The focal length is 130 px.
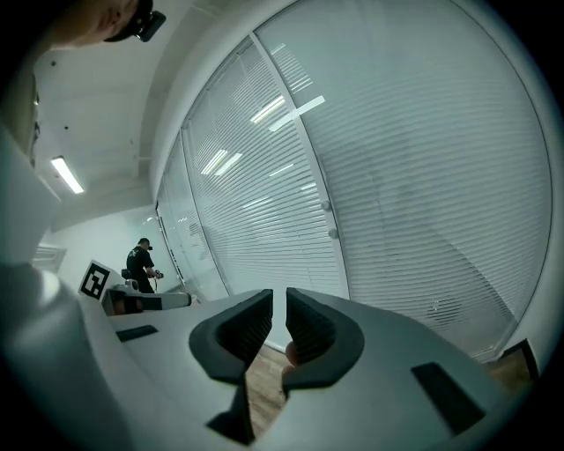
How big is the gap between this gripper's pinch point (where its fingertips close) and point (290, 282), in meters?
0.605

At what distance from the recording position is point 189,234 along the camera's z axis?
1.374 meters

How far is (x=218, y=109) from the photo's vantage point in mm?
656

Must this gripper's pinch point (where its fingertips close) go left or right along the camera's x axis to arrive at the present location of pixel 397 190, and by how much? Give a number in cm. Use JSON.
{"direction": "right", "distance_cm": 35.4}

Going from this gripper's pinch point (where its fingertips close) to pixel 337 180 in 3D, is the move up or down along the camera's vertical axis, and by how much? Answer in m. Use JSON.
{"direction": "up", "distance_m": 0.198}

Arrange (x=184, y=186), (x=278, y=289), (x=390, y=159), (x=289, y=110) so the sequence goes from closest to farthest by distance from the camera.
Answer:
(x=390, y=159) → (x=289, y=110) → (x=278, y=289) → (x=184, y=186)

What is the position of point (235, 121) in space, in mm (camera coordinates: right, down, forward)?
(-246, -547, 600)

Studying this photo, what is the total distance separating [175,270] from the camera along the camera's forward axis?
3.077 metres

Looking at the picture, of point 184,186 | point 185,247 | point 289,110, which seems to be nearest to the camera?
point 289,110

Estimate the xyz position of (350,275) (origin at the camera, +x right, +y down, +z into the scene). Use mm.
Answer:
(266, 202, 461)

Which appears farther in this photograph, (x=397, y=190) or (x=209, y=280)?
(x=209, y=280)

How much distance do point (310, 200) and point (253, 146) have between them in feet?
1.243

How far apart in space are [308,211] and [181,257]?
2.393 metres

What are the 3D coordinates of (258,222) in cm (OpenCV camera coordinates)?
(-11.6, -0.3, 67.7)

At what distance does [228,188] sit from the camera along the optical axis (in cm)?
75.2

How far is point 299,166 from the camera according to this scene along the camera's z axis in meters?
0.483

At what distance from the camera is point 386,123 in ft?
0.921

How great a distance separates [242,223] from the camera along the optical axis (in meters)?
0.752

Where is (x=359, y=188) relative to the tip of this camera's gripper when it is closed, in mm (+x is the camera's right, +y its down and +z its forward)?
(259, -165, 278)

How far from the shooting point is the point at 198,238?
120.5 cm

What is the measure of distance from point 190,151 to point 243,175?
2.575ft

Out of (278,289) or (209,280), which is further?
(209,280)

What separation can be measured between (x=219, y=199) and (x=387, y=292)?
3.307 feet

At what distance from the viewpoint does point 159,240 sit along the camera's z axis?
2925 mm

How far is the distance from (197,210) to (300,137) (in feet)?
3.465

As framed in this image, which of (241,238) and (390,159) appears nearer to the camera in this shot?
(390,159)

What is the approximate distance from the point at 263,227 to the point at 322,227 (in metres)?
0.300
